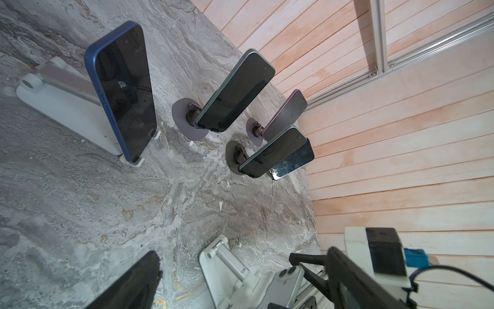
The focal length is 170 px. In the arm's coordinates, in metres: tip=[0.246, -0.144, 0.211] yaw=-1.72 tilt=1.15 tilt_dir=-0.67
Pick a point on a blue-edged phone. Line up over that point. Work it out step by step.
Blue-edged phone: at (120, 88)
Spot straight below the gripper: (118, 255)
Gap right in the image ≈ -0.065 m
Gap up in the image ≈ 0.135 m
Image right, in the arm's axes = (cos(yaw), sin(yaw)) = (cos(-1.72), sin(-1.72)) = (-0.149, -0.989)
Image up, in the arm's axes = (-sin(yaw), cos(yaw)) = (0.989, -0.149)
Move = gap right × image right + gap up × image up = -0.065 × (-0.149, -0.989) + 0.135 × (0.989, -0.149) = (0.143, 0.044) m
Goal = tip + move = (0.246, -0.144) + (0.143, 0.044) = (0.389, -0.100) m
Length of the move = √(0.143² + 0.044²) = 0.150 m
Already lined up (within 0.02 m)? 0.150 ≥ 0.02, so no
